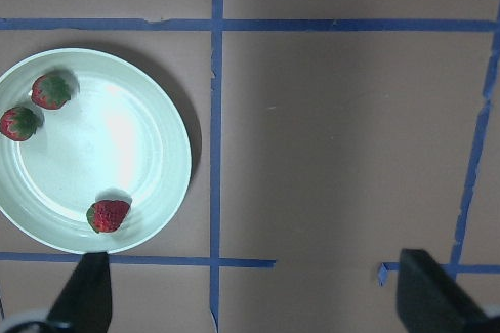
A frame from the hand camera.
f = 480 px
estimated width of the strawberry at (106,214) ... 3.4 cm
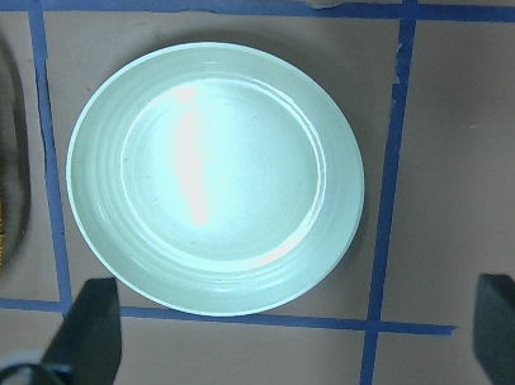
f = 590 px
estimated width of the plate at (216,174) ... 19.6 cm
